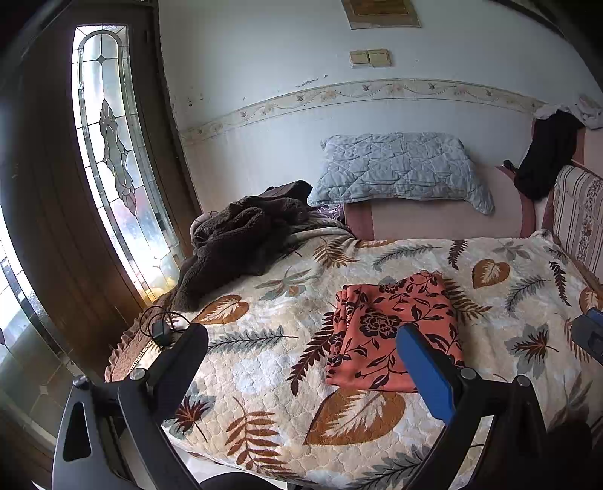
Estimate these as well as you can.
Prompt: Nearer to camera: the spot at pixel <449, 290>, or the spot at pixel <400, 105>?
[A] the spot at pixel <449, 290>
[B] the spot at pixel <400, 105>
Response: A

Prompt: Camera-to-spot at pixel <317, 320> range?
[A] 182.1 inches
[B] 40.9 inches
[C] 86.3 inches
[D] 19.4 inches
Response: D

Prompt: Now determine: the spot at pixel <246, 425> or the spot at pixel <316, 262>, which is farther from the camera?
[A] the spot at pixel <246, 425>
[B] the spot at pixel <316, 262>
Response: B

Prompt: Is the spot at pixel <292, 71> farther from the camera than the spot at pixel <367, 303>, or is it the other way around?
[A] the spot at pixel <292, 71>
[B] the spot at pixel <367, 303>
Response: A

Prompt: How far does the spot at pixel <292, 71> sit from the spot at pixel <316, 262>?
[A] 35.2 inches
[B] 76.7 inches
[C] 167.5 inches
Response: A

